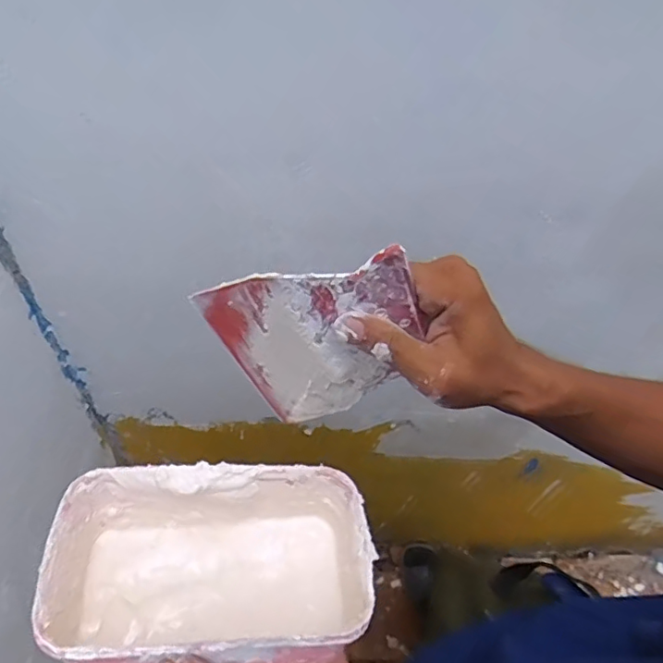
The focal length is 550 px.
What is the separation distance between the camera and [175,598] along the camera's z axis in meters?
0.370

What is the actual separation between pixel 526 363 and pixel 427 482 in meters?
0.867

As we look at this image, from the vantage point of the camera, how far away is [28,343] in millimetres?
592

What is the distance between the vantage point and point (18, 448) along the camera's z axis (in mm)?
578

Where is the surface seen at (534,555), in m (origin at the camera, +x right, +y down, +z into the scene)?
(0.572, 0.629, 1.566)

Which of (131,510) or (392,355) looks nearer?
(392,355)

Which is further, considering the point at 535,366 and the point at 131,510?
the point at 131,510

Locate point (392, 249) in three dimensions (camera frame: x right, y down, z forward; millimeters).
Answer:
(29, -39, 261)

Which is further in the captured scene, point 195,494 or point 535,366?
point 195,494

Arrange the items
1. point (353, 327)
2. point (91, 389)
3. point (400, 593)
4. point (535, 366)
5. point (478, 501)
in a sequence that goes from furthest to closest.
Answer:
point (400, 593), point (478, 501), point (91, 389), point (535, 366), point (353, 327)

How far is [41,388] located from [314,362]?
452 mm

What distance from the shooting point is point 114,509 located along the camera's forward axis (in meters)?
0.383

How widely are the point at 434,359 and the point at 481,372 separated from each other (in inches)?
1.10

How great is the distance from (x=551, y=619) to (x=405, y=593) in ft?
3.370

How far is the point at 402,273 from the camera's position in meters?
0.273

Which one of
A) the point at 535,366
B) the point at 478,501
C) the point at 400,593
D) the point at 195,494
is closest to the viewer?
the point at 535,366

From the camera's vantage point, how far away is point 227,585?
38.0 centimetres

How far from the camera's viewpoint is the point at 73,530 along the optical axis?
1.138 ft

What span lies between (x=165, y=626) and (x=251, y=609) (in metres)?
0.055

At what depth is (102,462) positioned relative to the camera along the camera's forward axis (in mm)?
824

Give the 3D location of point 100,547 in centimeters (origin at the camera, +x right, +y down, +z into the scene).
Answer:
(-16.0, 15.0, 38.3)

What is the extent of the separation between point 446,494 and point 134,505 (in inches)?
34.36

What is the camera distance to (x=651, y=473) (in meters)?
0.386
